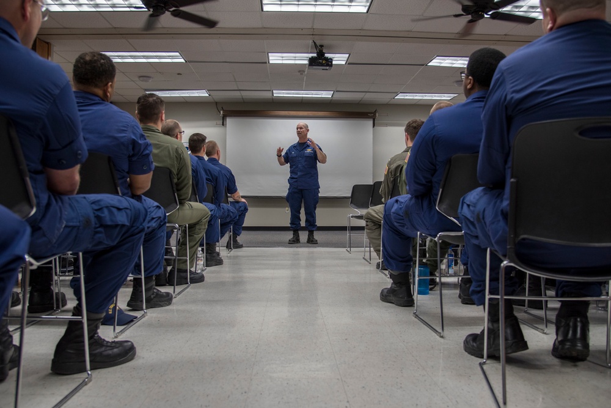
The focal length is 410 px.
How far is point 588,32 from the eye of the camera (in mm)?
1140

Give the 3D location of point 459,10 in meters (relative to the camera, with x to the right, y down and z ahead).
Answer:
(1.66, -2.08, 4.45)

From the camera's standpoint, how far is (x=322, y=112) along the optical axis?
8.23 meters

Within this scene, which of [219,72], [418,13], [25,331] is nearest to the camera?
[25,331]

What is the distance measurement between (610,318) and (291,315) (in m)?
1.36

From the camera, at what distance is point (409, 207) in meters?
2.05

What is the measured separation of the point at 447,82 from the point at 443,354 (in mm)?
6344

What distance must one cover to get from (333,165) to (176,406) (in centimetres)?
736

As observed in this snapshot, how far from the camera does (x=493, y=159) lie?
1.25 meters

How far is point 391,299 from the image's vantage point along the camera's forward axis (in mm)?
2422

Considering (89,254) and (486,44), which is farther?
(486,44)

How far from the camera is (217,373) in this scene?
4.55 feet

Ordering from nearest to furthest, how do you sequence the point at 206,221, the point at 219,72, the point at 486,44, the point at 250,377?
the point at 250,377, the point at 206,221, the point at 486,44, the point at 219,72

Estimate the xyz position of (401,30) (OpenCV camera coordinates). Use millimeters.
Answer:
(1173, -2116, 5031)

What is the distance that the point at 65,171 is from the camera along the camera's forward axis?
3.61 ft

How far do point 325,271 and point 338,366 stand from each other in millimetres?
2096

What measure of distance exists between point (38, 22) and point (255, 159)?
7.18 metres

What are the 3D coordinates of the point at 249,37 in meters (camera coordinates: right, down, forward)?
(-0.70, -2.08, 5.18)

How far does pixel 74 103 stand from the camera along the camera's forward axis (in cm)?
108

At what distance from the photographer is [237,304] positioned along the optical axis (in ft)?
7.85

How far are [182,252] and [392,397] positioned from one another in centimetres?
219

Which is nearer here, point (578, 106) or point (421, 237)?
point (578, 106)

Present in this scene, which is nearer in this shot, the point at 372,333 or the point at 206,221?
the point at 372,333
